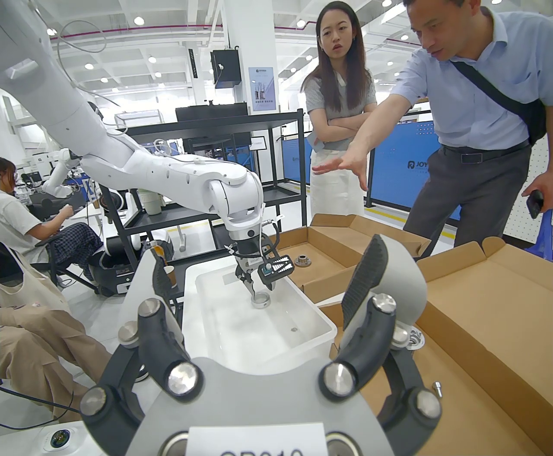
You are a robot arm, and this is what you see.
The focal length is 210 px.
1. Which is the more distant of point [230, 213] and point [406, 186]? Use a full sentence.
In this photo, of point [230, 213] and point [406, 186], the more distant one is point [406, 186].
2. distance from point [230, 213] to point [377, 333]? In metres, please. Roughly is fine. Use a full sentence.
Point [377, 333] lies at a distance from point [230, 213] of about 0.37 m.
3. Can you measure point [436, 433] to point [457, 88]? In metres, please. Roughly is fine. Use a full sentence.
The direct distance between point [436, 433] and point [457, 88] works out to 0.85 m.
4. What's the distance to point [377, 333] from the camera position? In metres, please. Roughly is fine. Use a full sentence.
Relative to the camera, point [377, 333] sits at a depth of 0.07 m.
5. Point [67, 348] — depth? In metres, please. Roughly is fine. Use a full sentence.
The depth at point [67, 348] is 0.73 m.
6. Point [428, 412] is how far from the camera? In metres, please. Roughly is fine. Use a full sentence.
The depth of point [428, 412] is 0.06 m.
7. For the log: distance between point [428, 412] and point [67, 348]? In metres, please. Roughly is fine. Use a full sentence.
The estimated distance from point [67, 348] to point [428, 412] is 1.12 m.
